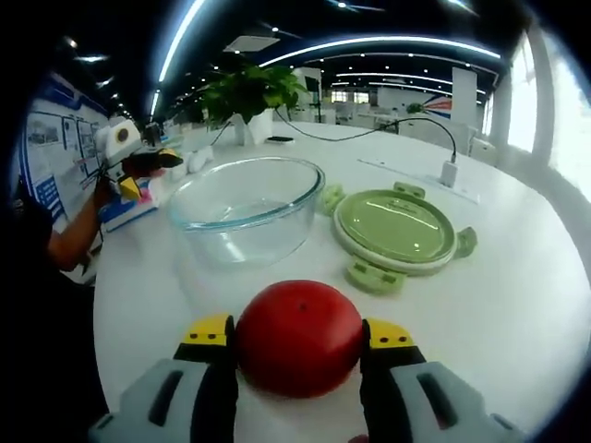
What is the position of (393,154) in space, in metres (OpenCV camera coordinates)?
(0.256, -0.213, 0.502)

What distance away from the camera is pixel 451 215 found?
0.237m

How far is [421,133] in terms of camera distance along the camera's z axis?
84.74 inches

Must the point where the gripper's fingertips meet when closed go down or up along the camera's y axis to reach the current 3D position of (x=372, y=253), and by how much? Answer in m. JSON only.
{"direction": "up", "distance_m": 0.031}

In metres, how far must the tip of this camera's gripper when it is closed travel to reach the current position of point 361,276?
0.049

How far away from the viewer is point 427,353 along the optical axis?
9.6 centimetres

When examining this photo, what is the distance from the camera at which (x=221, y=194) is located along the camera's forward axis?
0.248 m

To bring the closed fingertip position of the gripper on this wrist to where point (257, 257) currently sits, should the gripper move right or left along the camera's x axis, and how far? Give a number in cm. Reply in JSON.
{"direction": "left", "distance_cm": 5.7}

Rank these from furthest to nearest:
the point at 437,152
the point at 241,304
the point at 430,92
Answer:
the point at 430,92, the point at 437,152, the point at 241,304

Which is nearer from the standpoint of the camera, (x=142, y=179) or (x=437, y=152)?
(x=142, y=179)

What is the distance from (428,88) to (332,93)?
274.7 cm

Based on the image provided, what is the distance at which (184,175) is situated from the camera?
0.424m

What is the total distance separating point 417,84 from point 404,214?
5822 mm

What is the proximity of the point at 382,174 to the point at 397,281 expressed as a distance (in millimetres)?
271

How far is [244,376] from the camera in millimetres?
78

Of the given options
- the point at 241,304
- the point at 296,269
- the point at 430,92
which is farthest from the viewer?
the point at 430,92

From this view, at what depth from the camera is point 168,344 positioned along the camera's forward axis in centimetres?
10.4

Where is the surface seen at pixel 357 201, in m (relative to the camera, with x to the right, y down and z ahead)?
(0.069, -0.035, 0.254)

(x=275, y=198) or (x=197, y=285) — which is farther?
(x=275, y=198)

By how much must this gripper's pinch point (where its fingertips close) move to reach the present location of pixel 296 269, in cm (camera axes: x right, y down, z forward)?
(-2.0, -1.7, 4.8)

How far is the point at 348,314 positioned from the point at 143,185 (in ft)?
1.216

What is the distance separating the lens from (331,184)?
12.91 inches

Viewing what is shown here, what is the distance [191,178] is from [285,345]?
1.539 ft

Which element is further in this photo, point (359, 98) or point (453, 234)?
point (359, 98)

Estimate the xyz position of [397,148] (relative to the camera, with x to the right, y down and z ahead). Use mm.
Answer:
(315, -274, 583)

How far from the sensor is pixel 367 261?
17.7 cm

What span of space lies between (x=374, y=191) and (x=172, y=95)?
253.36 inches
